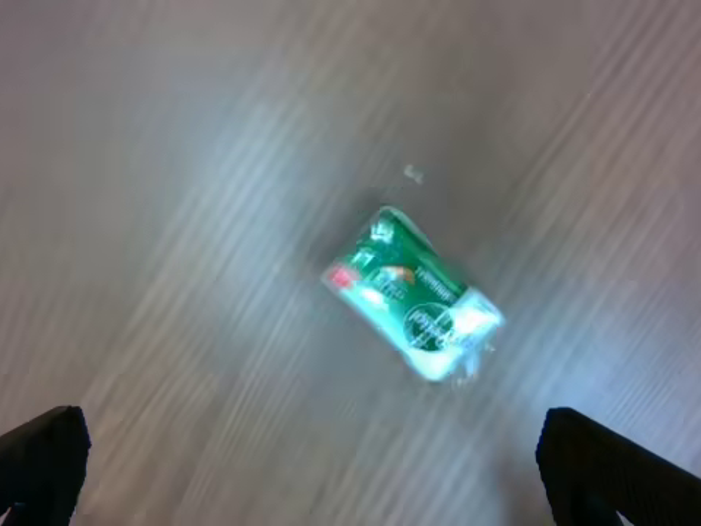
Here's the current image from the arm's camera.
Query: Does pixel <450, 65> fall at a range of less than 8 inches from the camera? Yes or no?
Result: No
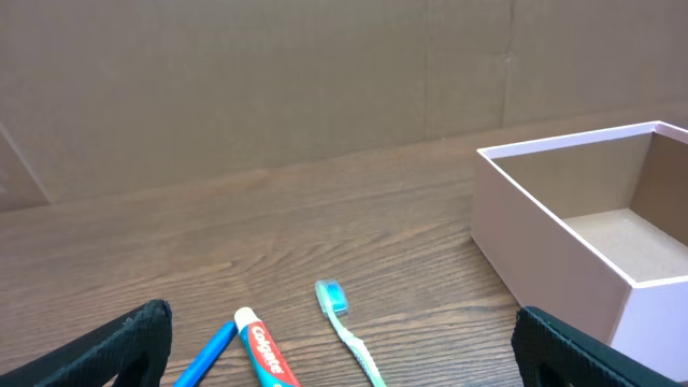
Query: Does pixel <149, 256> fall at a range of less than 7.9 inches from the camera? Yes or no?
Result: No
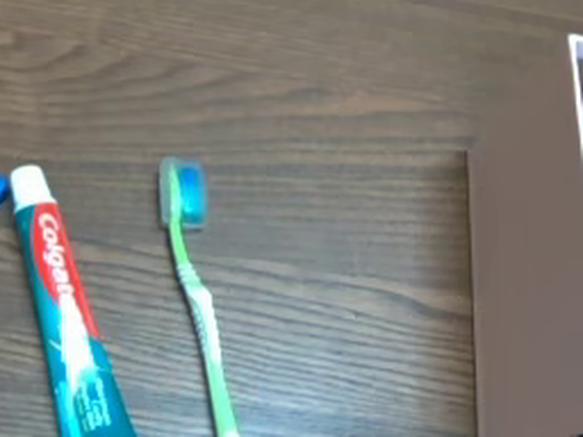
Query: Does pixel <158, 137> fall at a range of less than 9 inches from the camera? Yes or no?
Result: No
